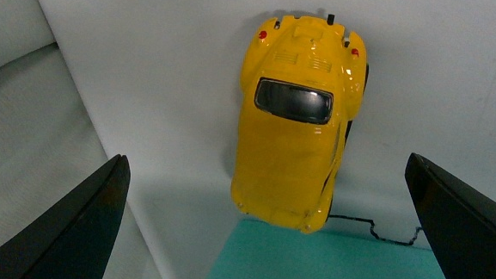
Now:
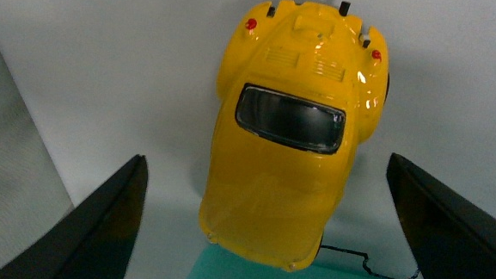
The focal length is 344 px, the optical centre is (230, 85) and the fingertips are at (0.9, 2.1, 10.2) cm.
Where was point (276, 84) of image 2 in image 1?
[282, 77]
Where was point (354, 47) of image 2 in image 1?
[338, 47]
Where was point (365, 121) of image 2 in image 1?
[350, 101]
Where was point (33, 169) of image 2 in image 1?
[92, 161]
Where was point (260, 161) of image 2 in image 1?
[274, 134]
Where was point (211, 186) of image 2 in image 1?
[240, 158]
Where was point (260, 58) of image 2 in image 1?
[270, 58]
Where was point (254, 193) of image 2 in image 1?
[271, 158]
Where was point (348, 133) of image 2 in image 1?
[336, 109]
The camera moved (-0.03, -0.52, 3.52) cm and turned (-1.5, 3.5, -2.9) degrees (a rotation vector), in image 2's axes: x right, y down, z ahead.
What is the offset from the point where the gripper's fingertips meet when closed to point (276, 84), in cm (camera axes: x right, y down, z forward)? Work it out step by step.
Match in image 1: (282, 77)
Lens distortion: small
Without the rotation = (282, 77) rotated by (1.5, -3.5, 2.9) degrees = (261, 70)
Shift in x = 261 - 276 = -15 px
Pixels from centre = 261 - 230 = 31 px
Depth = (focal length * move right - pixels from centre * move ahead) / shift = (344 * (-0.03) - 31 * 3.52) / (-15) = (-10.32 - 109.12) / (-15) = -119.44 / (-15) = 8.0 cm
Right of the camera = (x - centre x) * depth / focal length = (276 - 230) * 8.0 / 344 = 1.1 cm
Down from the camera = (y - centre y) * depth / focal length = (84 - 85) * 8.0 / 344 = 0.0 cm
From the fingertips = (right, down, depth) - fingertips = (1.1, 0.0, 8.0) - (0.9, 2.1, 10.2) = (0.2, -2.1, -2.2) cm
Is that point where the fingertips would close? no
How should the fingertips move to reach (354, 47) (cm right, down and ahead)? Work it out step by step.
Match in image 1: (338, 47)
Lens distortion: small
Without the rotation = (338, 47) rotated by (1.5, -3.5, 2.9) degrees = (318, 44)
Shift in x = 318 - 354 = -36 px
Pixels from centre = 318 - 230 = 88 px
Depth = (focal length * move right - pixels from centre * move ahead) / shift = (344 * (-0.03) - 88 * 3.52) / (-36) = (-10.32 - 309.76) / (-36) = -320.08 / (-36) = 8.9 cm
Right of the camera = (x - centre x) * depth / focal length = (354 - 230) * 8.9 / 344 = 3.2 cm
Down from the camera = (y - centre y) * depth / focal length = (47 - 85) * 8.9 / 344 = -1.0 cm
From the fingertips = (right, down, depth) - fingertips = (3.2, -1.0, 8.9) - (0.9, 2.1, 10.2) = (2.3, -3.1, -1.3) cm
Is that point where the fingertips would close? no
